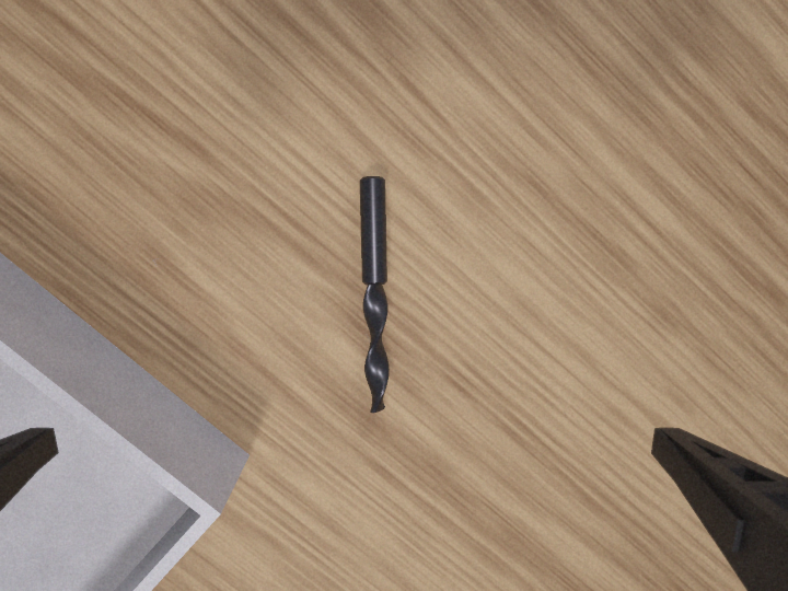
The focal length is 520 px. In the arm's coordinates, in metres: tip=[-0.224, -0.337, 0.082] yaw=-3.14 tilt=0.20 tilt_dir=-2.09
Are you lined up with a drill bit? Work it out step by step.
Drill bit: pixel (374, 282)
Going straight down, the gripper lands at: (352, 330)
Gap right in the image: about 0.010 m
Gap up in the image: about 0.021 m
Image right, in the arm's axes = (cos(yaw), sin(yaw)) = (cos(-3.14), sin(-3.14)) = (-1.000, -0.002)
Image up, in the arm's axes = (-sin(yaw), cos(yaw)) = (0.002, -1.000)
Move = gap right * image right + gap up * image up = 0.010 * (-1.000, -0.002) + 0.021 * (0.002, -1.000) = (-0.010, -0.021) m
New position = tip + move = (-0.224, -0.337) + (-0.010, -0.021) = (-0.234, -0.358) m
Distance to move = sqrt((-0.010)^2 + (-0.021)^2) = 0.023 m
Lined up (within 0.02 m)? 0.023 >= 0.02, so no
